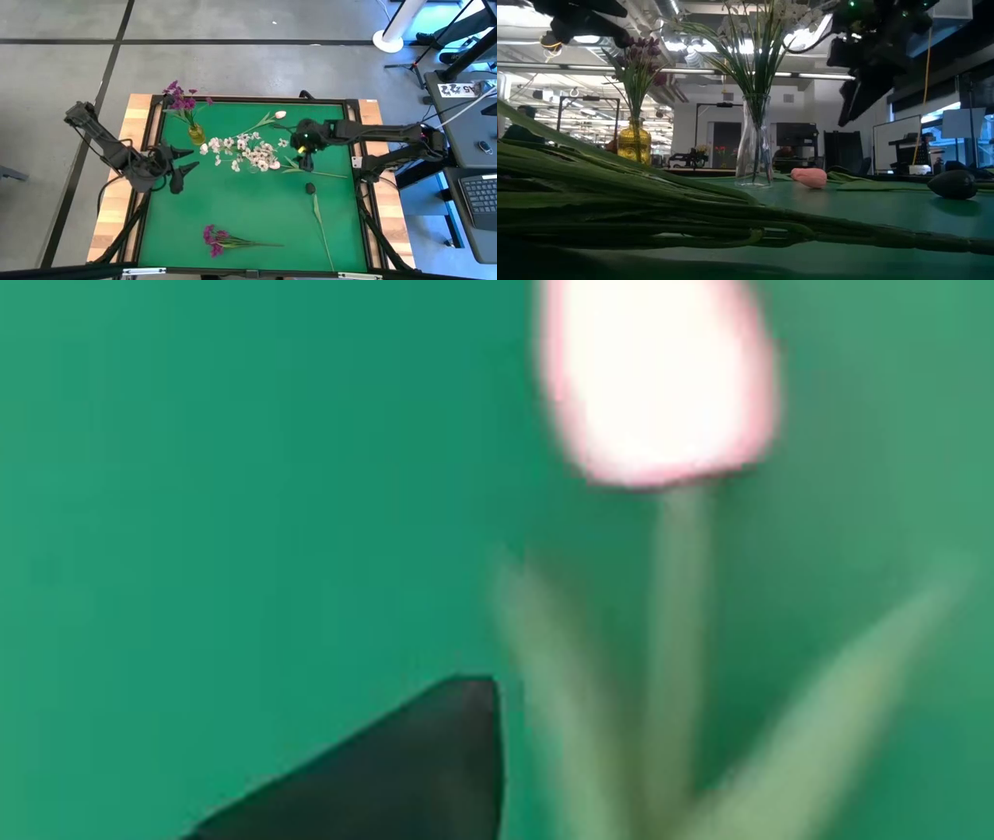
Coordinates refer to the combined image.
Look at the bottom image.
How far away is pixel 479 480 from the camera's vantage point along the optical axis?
22.3 cm

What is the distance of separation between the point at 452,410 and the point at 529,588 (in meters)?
0.04

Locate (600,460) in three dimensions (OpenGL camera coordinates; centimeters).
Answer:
(1.7, 1.6, -20.4)

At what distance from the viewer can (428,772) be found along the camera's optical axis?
8.7cm

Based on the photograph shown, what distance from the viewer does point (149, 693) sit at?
0.23 metres

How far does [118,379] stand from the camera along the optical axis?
23.7 cm

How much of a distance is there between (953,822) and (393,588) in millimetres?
102

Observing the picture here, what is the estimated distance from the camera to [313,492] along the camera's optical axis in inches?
8.98

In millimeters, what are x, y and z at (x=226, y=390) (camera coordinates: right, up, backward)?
(-46, 30, -233)

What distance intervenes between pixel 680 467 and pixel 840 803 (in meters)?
0.06

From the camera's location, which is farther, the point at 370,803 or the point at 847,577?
the point at 847,577

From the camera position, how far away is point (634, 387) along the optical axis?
196 millimetres

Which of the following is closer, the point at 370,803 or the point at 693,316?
the point at 370,803

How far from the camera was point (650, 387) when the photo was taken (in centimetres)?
19.6

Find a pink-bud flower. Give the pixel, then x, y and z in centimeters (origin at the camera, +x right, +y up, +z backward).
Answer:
[650, 336], at (2.4, 3.5, -19.5)

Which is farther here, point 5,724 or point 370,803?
point 5,724

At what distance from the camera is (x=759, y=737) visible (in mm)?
207

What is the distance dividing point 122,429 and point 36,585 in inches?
1.20
